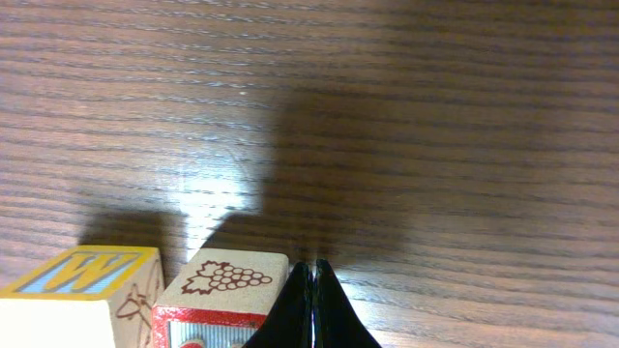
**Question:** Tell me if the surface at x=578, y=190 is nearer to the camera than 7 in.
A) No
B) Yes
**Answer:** B

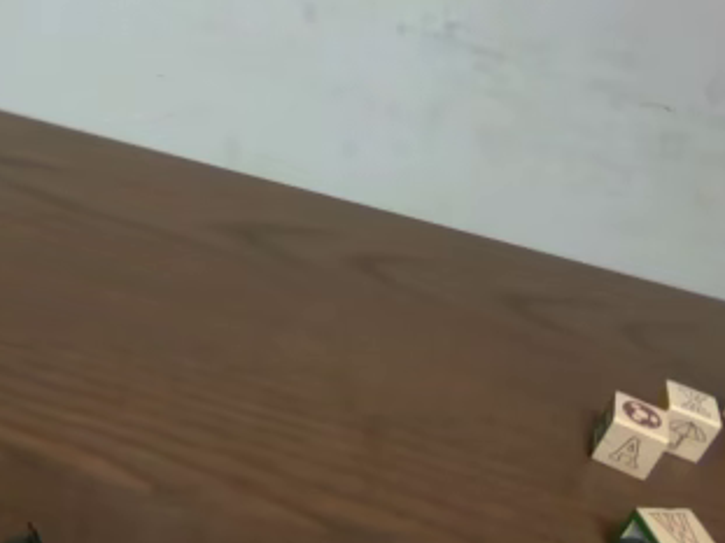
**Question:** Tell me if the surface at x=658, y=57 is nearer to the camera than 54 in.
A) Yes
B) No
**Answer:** A

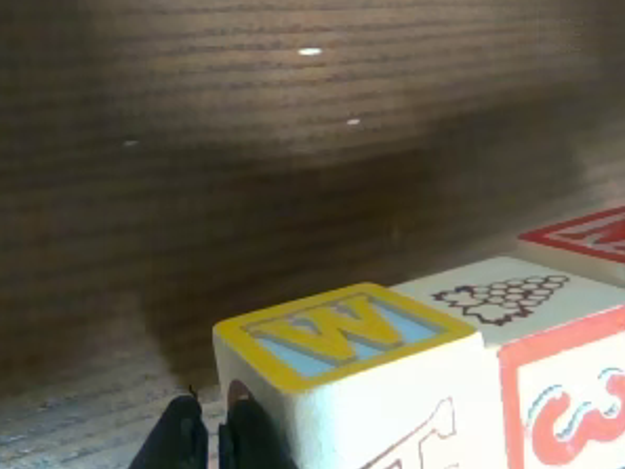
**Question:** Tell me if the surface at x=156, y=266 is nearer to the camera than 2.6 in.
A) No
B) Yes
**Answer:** A

